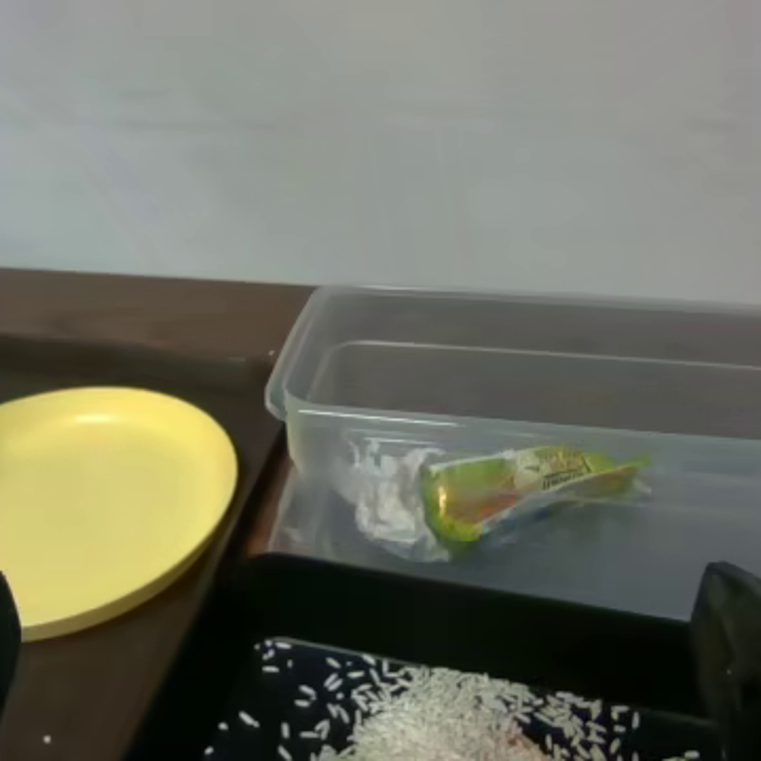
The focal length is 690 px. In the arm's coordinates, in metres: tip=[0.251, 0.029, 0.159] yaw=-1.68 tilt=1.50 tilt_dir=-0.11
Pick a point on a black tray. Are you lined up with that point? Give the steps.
Black tray: pixel (343, 611)
Where the gripper would land, going straight down: below the picture
Error right in the picture ≈ -0.003 m
Error up in the picture ≈ 0.132 m
Picture right, in the arm's axes = (cos(yaw), sin(yaw)) = (cos(-1.68), sin(-1.68)) = (-0.109, -0.994)
Picture up, in the arm's axes = (-sin(yaw), cos(yaw)) = (0.994, -0.109)
Move = error right · picture right + error up · picture up = -0.003 · (-0.109, -0.994) + 0.132 · (0.994, -0.109) = (0.132, -0.011) m
New position = tip + move = (0.251, 0.029) + (0.132, -0.011) = (0.383, 0.018) m
Distance to move = √(0.132² + (-0.011)²) = 0.132 m
Lined up (within 0.02 m)? 0.132 ≥ 0.02, so no
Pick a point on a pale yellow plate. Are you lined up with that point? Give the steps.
Pale yellow plate: pixel (66, 493)
Where the gripper would land, going straight down: below the picture
Error right in the picture ≈ -0.152 m
Error up in the picture ≈ 0.225 m
Picture right, in the arm's axes = (cos(yaw), sin(yaw)) = (cos(-1.68), sin(-1.68)) = (-0.109, -0.994)
Picture up, in the arm's axes = (-sin(yaw), cos(yaw)) = (0.994, -0.109)
Move = error right · picture right + error up · picture up = -0.152 · (-0.109, -0.994) + 0.225 · (0.994, -0.109) = (0.240, 0.127) m
New position = tip + move = (0.251, 0.029) + (0.240, 0.127) = (0.491, 0.156) m
Distance to move = √(0.240² + 0.127²) = 0.272 m
Lined up (within 0.02 m)? 0.272 ≥ 0.02, so no
